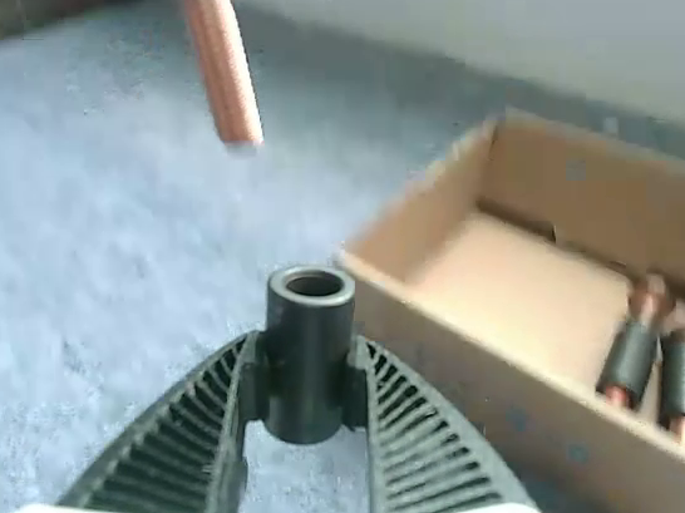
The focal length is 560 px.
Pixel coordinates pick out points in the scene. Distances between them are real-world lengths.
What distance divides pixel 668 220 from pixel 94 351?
11.27 inches

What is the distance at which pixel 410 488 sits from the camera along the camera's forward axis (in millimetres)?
82

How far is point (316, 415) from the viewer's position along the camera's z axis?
0.12 meters

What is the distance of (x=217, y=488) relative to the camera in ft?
0.27

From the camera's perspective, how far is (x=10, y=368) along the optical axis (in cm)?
27.1

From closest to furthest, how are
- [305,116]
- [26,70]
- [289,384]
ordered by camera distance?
[289,384]
[305,116]
[26,70]

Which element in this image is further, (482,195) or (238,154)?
(238,154)

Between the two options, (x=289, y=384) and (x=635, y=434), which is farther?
(x=635, y=434)

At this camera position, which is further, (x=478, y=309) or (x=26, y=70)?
(x=26, y=70)

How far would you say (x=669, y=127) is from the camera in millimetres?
410

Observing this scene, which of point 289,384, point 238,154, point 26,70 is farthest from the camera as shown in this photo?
point 26,70

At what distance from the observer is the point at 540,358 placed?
0.26 m

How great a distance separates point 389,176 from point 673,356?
0.20 metres

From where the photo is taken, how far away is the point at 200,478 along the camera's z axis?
0.08m

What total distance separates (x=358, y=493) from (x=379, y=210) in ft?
0.60

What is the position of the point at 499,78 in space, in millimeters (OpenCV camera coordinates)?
(135, -153, 484)

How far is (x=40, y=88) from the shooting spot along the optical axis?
522 mm

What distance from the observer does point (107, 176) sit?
1.310ft

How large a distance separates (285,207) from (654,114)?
0.28m

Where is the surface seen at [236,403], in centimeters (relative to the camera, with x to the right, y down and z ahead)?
(-1.9, 2.6, 10.2)

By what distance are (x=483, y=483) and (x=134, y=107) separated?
47.5 cm

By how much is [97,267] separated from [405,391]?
0.881 ft

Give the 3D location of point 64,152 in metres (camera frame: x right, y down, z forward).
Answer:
(-0.211, -0.079, 0.428)
